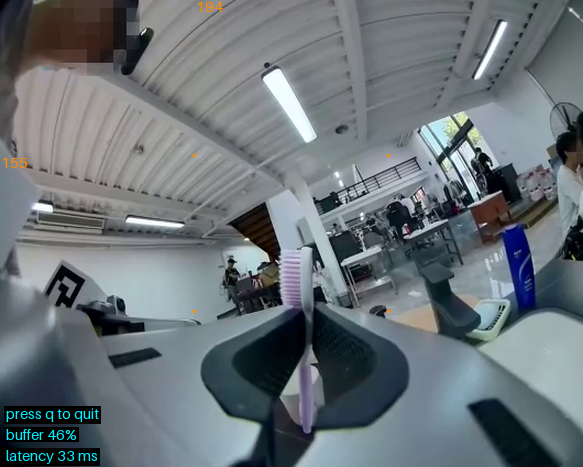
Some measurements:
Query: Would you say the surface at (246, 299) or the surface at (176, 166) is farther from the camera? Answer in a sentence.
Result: Checking the surface at (246, 299) against the surface at (176, 166), the farther from the camera turns out to be the surface at (246, 299).
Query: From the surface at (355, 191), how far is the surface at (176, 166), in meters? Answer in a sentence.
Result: The surface at (355, 191) and the surface at (176, 166) are 4.54 meters apart.
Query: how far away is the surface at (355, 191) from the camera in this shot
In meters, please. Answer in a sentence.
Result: The estimated depth of the surface at (355, 191) from the camera is 4.74 meters.
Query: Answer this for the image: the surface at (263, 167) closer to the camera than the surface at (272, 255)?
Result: yes
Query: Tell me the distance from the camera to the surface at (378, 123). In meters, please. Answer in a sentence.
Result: By my estimate, the surface at (378, 123) is 2.49 meters from the camera.
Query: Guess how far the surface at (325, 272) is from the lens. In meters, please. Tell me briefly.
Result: The depth of the surface at (325, 272) is 2.80 meters.
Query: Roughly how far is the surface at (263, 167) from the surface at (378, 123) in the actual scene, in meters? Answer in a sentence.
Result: From the surface at (263, 167) to the surface at (378, 123) it is 2.33 meters.
